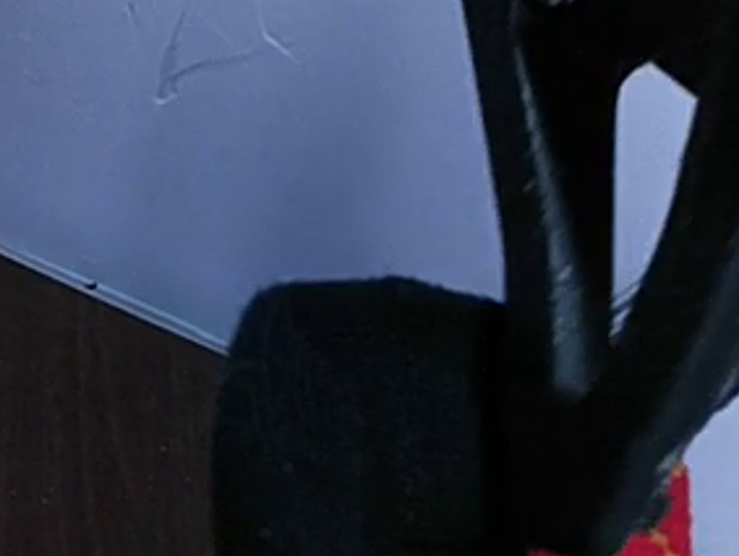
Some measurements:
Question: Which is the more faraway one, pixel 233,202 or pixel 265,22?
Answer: Pixel 233,202.

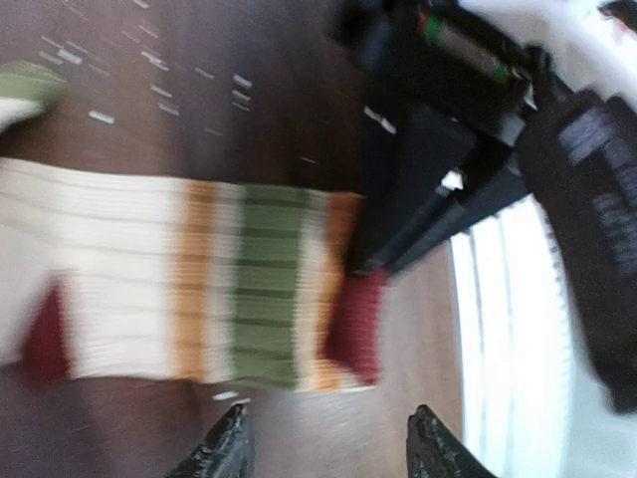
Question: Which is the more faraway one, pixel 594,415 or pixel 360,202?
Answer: Pixel 594,415.

